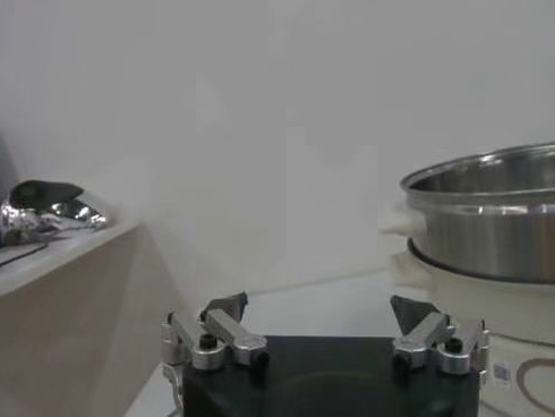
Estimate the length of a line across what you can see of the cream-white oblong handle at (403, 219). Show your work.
True size ≈ 4.9 cm
Endpoints: (378, 219), (425, 219)
Apparent size = 425 - 378 = 47 px
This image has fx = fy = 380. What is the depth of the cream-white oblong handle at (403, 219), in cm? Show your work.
Distance = focal length * true size / apparent size = 380 * 4.9 / 47 = 39.6 cm
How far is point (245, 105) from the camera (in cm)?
71.8
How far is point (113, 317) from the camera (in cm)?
80.9
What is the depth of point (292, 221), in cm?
75.0
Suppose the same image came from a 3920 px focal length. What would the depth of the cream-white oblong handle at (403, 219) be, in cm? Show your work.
Distance = focal length * true size / apparent size = 3920 * 4.9 / 47 = 408.7 cm
